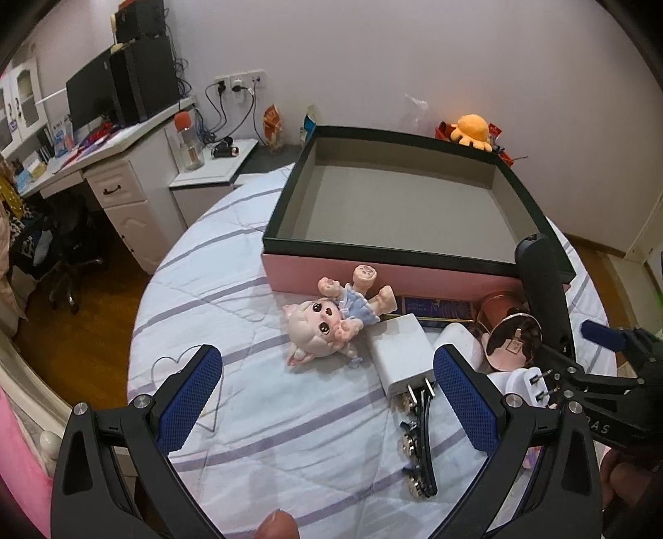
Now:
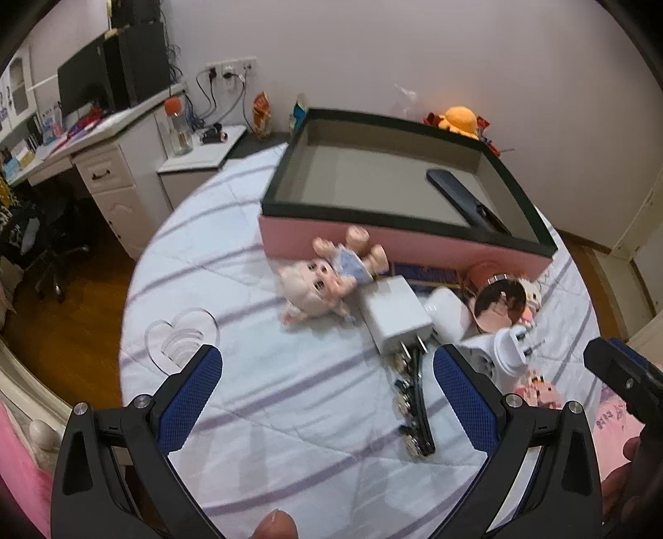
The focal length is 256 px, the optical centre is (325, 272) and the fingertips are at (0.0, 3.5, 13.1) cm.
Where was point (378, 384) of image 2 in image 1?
[383, 426]
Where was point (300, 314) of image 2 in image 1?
[304, 356]
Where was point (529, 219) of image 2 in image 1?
[546, 240]
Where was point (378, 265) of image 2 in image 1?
[386, 306]
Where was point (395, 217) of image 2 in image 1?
[403, 252]
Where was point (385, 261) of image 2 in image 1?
[393, 302]
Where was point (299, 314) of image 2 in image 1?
[304, 357]
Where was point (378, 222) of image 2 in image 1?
[386, 259]
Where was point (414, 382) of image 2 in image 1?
[420, 423]
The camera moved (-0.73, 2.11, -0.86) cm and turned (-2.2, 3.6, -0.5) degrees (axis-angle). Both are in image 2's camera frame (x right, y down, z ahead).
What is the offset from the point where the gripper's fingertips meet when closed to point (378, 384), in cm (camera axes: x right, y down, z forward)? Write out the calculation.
Same point in image 1: (383, 426)
Lens distortion: too large to triangulate
Depth ≈ 16.0 cm
Right of the camera ≈ 3.6 cm
Down from the camera ≈ 7.6 cm
Offset = (right, down, depth) - fingertips = (3.6, 7.6, 16.0) - (0.0, 3.5, 13.1) = (3.6, 4.1, 2.9) cm
Would the fingertips close on that exact spot? no
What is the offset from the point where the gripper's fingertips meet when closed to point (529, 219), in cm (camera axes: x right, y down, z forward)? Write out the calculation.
Same point in image 1: (546, 240)
Lens distortion: too large to triangulate
Depth ≈ 21.7 cm
Right of the camera ≈ 23.2 cm
Down from the camera ≈ -6.1 cm
Offset = (right, down, depth) - fingertips = (23.2, -6.1, 21.7) - (0.0, 3.5, 13.1) = (23.2, -9.6, 8.6) cm
Would the fingertips close on that exact spot? no
